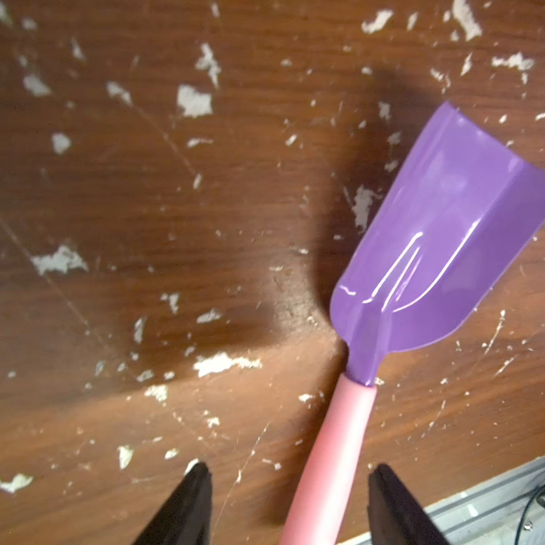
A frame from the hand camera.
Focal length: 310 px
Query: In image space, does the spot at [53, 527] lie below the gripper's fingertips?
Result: Yes.
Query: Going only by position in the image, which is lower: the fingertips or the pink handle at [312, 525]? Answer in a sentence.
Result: The pink handle at [312, 525] is lower in the image.
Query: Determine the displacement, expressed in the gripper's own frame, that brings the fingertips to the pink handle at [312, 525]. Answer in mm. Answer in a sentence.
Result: The fingertips will meet the pink handle at [312, 525] after a gripper-frame move of 11mm to the right, 59mm down and 12mm forward.
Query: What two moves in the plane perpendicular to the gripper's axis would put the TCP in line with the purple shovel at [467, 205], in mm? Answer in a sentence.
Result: Aligning the claw with the purple shovel at [467, 205] in the end effector's frame takes 74mm to the right and 59mm up.
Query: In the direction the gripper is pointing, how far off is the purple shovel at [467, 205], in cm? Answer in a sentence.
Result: In the gripper's forward direction, the gap from the tips to the purple shovel at [467, 205] measures 6cm.
